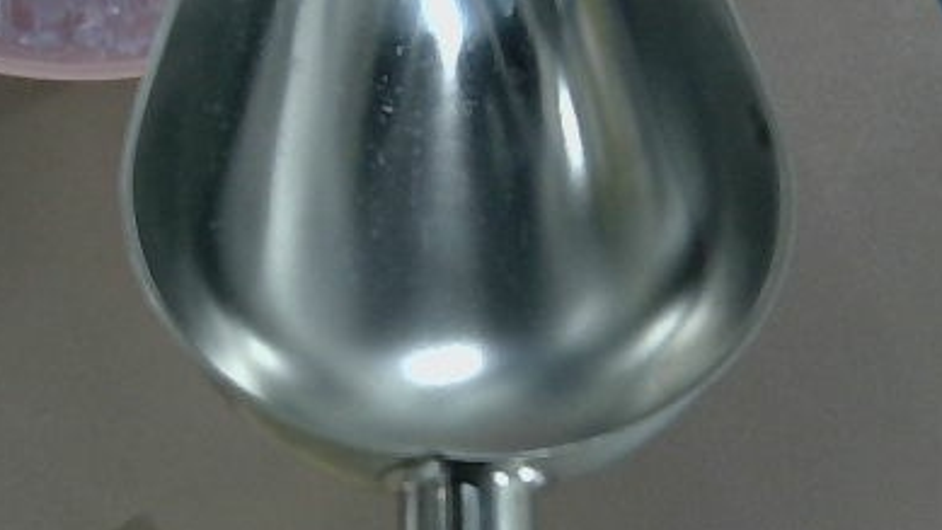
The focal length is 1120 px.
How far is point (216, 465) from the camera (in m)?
0.372
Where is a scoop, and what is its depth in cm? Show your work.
Pixel: (456, 187)
Endpoints: (245, 403), (784, 167)
Span in the image = √((784 − 245)² + (403 − 167)²) = 588 px
Actual span ≈ 6.8 cm
Depth = focal length × actual span / span in the image = 1120 × 6.8 / 588 = 13.0 cm
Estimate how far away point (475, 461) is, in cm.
11.6
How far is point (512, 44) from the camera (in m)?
0.125
